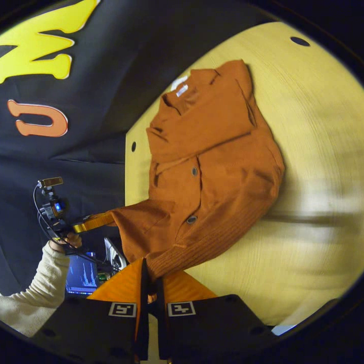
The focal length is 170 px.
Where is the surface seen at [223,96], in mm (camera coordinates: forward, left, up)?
(216, -72, 149)

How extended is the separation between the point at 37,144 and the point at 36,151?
0.315ft

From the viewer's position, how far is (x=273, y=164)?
0.161 m

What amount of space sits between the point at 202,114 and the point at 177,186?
15.4cm

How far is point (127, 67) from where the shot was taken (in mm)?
354

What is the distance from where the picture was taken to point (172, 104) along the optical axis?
13.45 inches

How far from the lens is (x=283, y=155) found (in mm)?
160

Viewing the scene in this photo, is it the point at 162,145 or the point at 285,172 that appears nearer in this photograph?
the point at 285,172

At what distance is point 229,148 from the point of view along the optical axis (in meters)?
0.219

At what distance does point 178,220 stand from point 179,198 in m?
0.046

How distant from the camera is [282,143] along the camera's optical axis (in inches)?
6.31

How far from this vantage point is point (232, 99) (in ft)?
0.675

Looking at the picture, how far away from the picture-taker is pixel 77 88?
0.370 meters

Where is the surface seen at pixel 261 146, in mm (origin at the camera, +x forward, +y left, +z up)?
(177, -99, 48)

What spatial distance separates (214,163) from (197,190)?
5.6 cm

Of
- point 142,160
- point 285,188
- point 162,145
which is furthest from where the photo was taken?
point 142,160

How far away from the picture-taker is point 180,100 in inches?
12.43

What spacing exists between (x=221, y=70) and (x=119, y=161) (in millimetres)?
878

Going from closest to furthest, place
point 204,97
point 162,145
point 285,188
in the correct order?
point 285,188
point 204,97
point 162,145

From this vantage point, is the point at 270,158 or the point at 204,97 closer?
the point at 270,158

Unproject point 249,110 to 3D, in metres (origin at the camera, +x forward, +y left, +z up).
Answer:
(0.187, -0.096, 0.109)

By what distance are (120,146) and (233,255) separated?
2.681ft

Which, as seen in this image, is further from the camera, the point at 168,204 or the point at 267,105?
the point at 168,204
